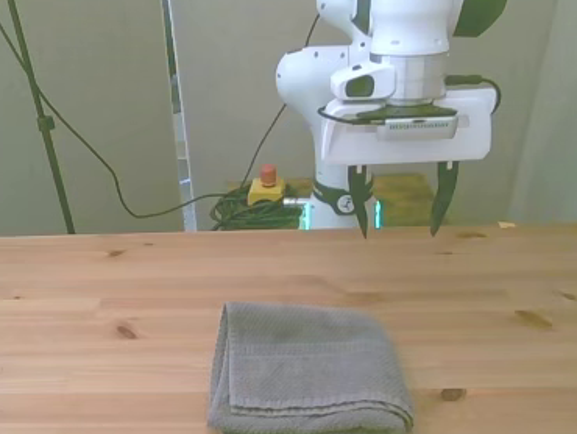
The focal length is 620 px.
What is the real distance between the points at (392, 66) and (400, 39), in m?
0.03
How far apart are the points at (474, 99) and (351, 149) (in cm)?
14.5
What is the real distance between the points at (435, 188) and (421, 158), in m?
0.05
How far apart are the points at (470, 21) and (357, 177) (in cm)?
21.8
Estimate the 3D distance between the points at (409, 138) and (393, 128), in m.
0.02
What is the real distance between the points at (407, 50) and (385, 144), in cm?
10.9
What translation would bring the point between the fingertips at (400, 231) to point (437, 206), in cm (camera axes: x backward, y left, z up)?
2.8, -3.9, 2.9
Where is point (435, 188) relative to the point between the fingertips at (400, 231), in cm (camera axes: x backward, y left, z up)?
3.2, -3.6, 5.1
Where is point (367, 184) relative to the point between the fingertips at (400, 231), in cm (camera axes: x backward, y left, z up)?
3.8, 4.9, 5.4
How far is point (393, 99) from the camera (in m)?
0.67
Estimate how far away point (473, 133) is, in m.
0.71
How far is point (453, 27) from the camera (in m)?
0.73
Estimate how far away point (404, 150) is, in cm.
72.1
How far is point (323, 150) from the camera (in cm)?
72.2
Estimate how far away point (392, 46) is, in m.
0.65
